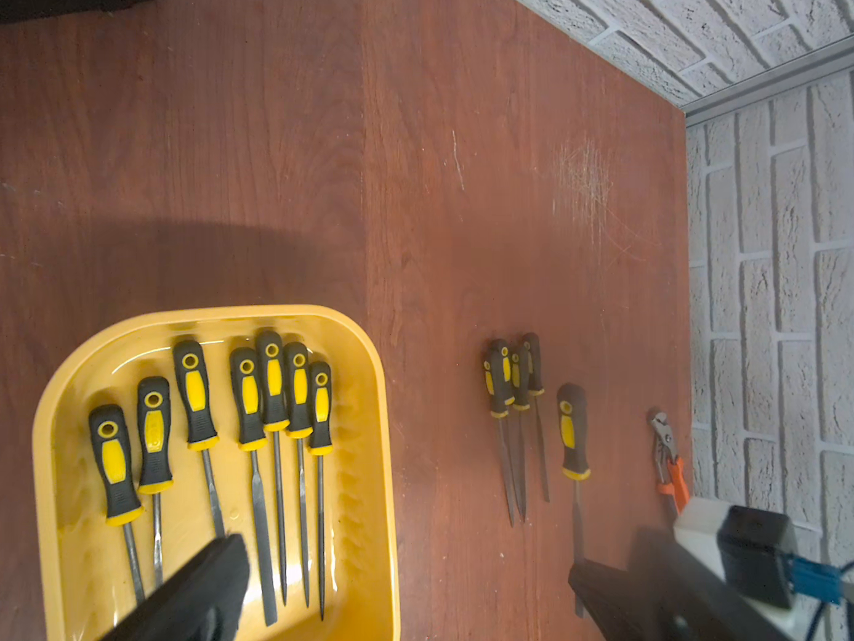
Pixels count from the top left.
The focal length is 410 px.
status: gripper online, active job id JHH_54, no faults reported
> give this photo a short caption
hand files sorted on a workbench
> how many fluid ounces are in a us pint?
16 fluid ounces
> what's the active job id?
the active job id is JHH_54.
> If the end effector travels 0.05 m straight along where it's pointed, does it stop short of the yellow storage box at column 47, row 443? Return a boolean.
True
> How far should the hand move laterally to line up with the yellow storage box at column 47, row 443?
Just about 0.167 m left.
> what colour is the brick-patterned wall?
the brick-patterned wall is white.
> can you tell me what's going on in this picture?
it's a view from above of a brown wooden surface with a tray of black and yellow handled tools, a few more of those tools lying beside it, and some pliers near a brick-patterned wall.
